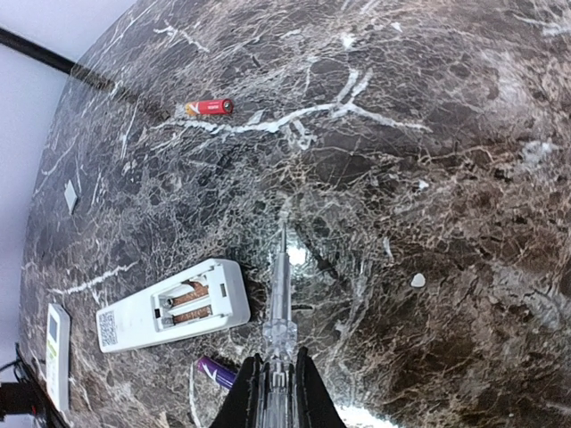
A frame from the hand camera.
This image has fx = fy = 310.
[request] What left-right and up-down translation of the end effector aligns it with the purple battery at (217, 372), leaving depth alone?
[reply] Go 3 cm to the left and 5 cm down.
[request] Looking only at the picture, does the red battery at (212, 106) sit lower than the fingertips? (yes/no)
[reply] No.
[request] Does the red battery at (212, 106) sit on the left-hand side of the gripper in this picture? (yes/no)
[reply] yes
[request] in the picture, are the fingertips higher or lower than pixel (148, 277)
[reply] The fingertips are lower in the picture.
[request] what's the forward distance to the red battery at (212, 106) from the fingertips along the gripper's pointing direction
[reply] 15 cm forward.
